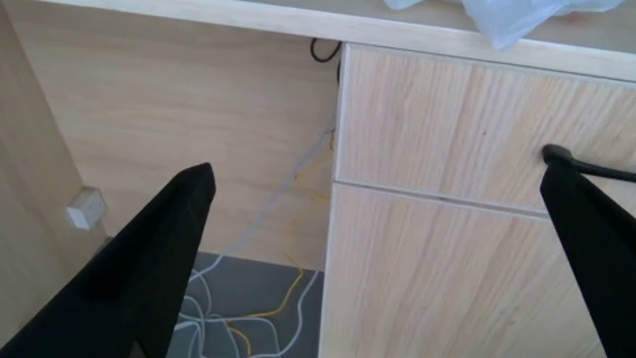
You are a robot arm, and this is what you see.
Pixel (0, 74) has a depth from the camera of 0.928 metres.
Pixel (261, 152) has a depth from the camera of 1.031 metres.
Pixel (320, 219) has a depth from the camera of 1.136 metres.
